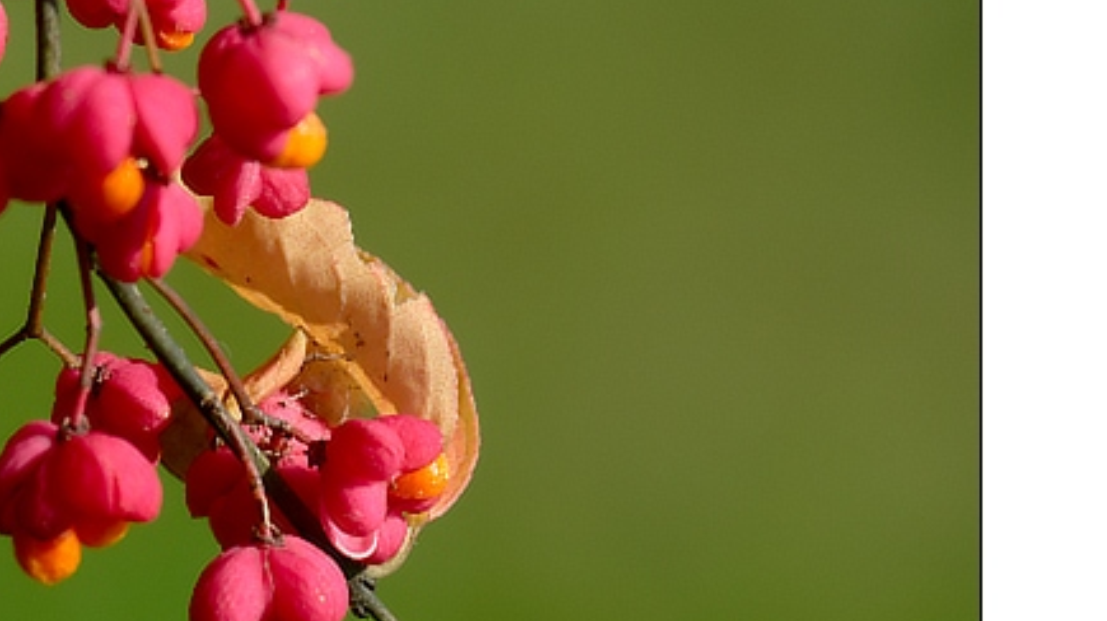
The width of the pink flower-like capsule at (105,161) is 0.5 inches.
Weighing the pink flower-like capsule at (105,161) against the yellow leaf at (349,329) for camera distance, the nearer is the pink flower-like capsule.
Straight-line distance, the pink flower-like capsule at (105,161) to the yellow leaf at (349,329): 1.7 inches.
